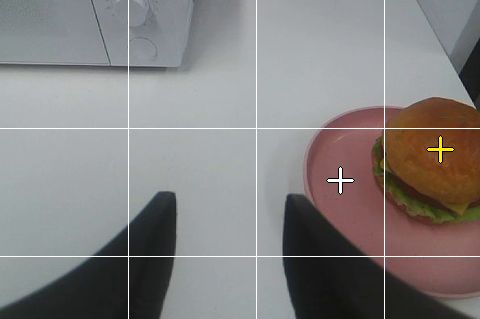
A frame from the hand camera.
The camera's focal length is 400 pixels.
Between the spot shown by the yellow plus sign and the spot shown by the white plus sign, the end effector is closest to the spot shown by the yellow plus sign.
